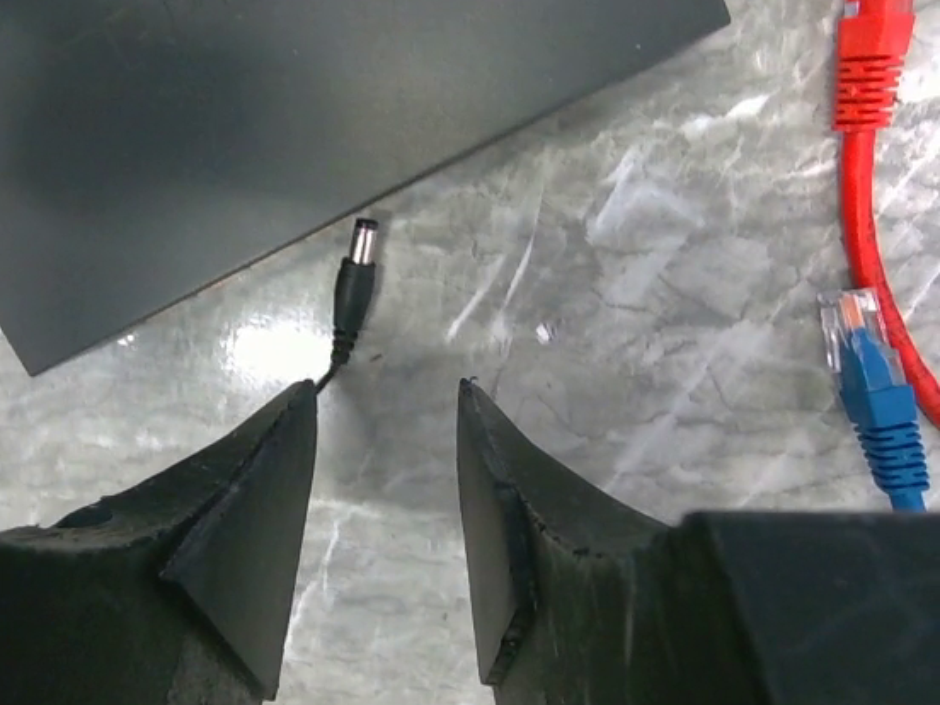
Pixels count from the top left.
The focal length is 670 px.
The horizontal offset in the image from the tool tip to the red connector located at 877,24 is 95 millimetres to the right.
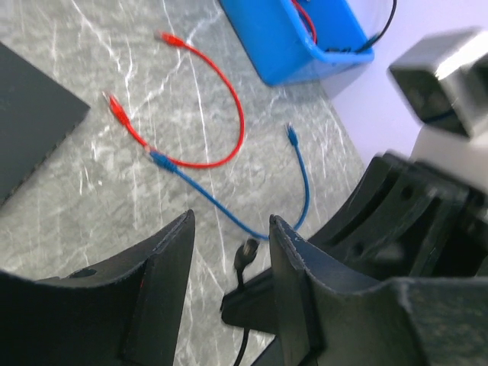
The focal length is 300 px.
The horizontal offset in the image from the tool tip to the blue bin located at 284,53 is 70 millimetres to the right.
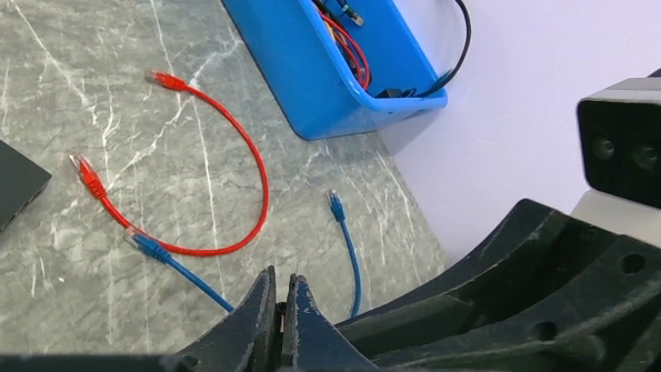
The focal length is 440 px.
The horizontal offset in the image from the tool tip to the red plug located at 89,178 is 174 millimetres to the left.
